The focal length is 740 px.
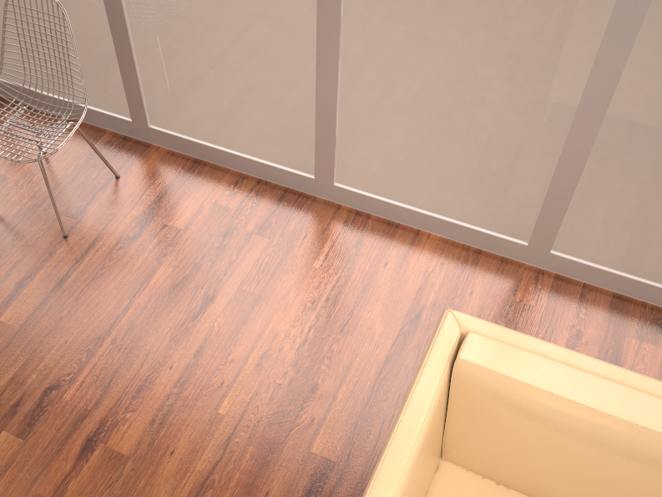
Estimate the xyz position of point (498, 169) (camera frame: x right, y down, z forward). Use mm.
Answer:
(679, -314, 3076)

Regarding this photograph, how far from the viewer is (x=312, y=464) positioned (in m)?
2.69

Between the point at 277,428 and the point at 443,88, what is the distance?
1452mm

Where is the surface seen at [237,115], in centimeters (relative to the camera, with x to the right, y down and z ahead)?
(-43, -61, 346)

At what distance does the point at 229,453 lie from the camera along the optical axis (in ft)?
8.89

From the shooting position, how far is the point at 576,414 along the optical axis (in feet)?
6.42

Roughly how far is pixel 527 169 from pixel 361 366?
3.36 ft

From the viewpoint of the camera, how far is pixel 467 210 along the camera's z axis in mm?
3297

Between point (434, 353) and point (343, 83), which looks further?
point (343, 83)

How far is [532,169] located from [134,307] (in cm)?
175

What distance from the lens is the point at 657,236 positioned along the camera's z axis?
2989 millimetres

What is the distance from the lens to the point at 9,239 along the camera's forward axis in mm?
3400

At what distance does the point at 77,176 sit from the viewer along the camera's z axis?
12.1 feet

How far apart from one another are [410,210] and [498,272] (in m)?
0.49

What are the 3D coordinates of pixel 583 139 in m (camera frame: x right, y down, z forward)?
(0.93, -0.40, 2.82)

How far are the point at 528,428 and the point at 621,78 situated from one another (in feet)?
4.22

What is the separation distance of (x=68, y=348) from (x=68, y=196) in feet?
3.00

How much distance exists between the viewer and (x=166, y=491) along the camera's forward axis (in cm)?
260

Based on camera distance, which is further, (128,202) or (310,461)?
(128,202)

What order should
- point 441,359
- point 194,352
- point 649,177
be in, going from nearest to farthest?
1. point 441,359
2. point 649,177
3. point 194,352

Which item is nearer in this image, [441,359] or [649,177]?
[441,359]

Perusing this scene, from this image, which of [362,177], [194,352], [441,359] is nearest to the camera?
[441,359]

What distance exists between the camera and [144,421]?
279 cm
